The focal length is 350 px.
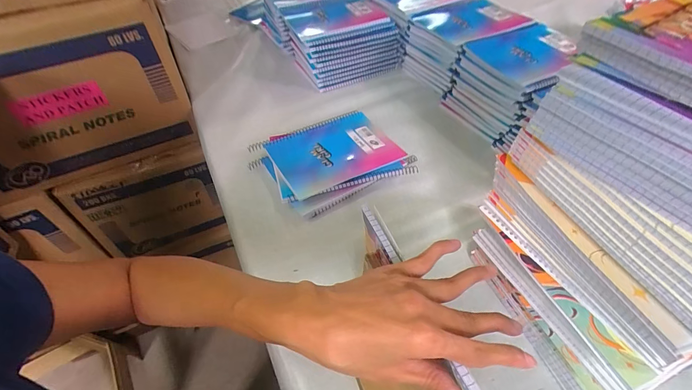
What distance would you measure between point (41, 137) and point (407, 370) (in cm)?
75.7

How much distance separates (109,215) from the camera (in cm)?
80.9

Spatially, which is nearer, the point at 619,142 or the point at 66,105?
the point at 619,142

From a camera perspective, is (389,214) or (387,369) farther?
(389,214)

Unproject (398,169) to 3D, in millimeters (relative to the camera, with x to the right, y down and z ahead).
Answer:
(85, -41, 562)

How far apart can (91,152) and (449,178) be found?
2.285 feet

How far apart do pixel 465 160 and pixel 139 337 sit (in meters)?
1.31

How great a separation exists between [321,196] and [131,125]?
0.45 m

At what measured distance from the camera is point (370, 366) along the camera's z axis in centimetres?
22.8

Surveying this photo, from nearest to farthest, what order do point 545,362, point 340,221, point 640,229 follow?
point 640,229
point 545,362
point 340,221

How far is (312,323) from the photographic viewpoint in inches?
9.19

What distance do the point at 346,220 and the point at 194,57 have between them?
0.71m

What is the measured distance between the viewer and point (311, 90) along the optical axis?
2.471ft

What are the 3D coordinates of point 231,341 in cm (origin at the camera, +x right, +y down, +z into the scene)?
(-39.4, 50.4, 119.8)

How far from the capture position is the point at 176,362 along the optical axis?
1.19 m

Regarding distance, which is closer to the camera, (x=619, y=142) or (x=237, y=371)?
(x=619, y=142)

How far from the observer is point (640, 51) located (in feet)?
0.69

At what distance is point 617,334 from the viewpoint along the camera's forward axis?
0.29 m

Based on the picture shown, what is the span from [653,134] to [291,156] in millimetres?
459

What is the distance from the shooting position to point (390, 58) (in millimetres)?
791

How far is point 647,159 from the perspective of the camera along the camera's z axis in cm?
22.0

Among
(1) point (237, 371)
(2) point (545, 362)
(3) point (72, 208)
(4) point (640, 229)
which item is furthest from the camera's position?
(1) point (237, 371)

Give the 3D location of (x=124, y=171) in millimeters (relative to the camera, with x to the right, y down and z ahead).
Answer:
(-483, -50, 756)
